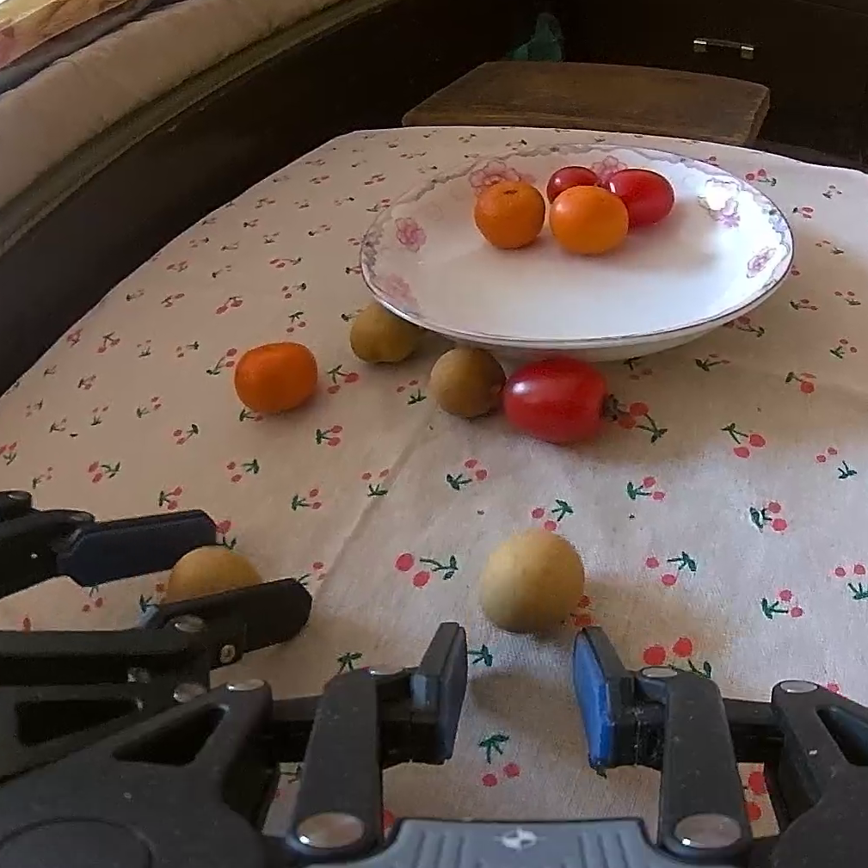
Q1. Between saying the floral plate near (681, 276) is on the photo's right and saying it is on the photo's left, which is the mistake, the first or the second?
A1. the second

Q2. Suppose the left side of the image were blacked out. Would the part of the floral plate near (681, 276) be hidden?
A2. no

